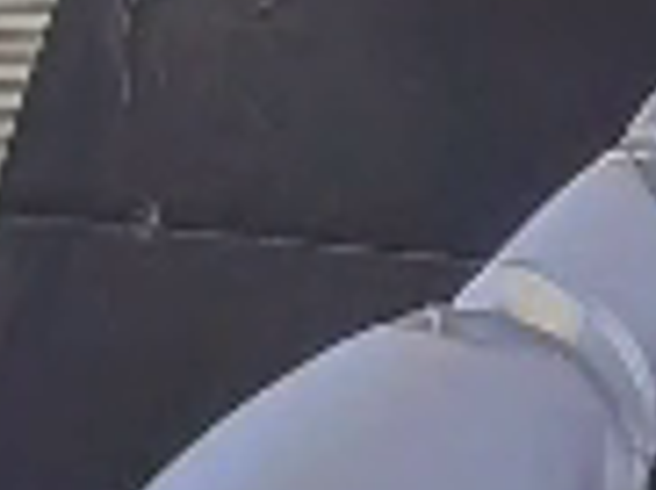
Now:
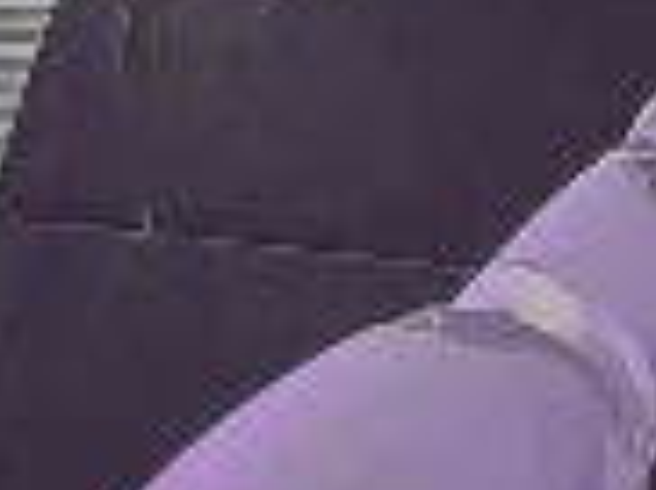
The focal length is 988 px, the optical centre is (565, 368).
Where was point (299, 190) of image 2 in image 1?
[303, 183]
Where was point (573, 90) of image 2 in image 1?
[572, 86]
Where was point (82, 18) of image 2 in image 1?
[84, 15]
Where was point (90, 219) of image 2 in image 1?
[93, 216]
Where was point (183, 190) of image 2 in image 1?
[187, 185]
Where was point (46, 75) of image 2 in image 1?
[48, 73]
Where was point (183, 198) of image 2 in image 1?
[187, 192]
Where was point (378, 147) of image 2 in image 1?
[382, 139]
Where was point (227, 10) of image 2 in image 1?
[229, 4]
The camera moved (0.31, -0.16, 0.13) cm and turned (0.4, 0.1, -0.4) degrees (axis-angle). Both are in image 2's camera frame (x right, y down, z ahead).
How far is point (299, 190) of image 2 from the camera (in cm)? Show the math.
Match in image 1: (303, 183)
Lens distortion: too large to triangulate
Estimated depth ≈ 88.6 cm
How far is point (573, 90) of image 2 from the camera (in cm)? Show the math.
Match in image 1: (572, 86)
Lens distortion: too large to triangulate
Estimated depth ≈ 82.4 cm
